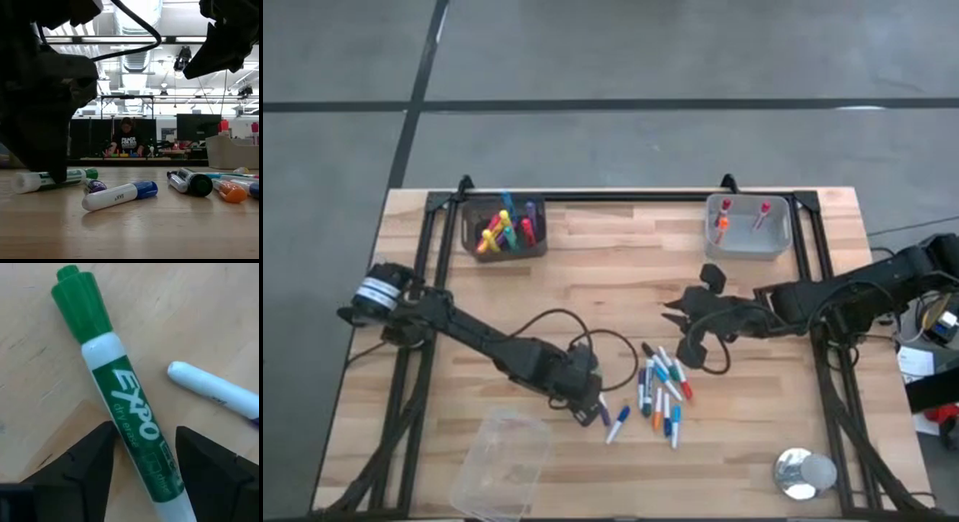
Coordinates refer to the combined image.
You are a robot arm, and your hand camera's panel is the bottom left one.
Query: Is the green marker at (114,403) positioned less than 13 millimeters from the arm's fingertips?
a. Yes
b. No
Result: b
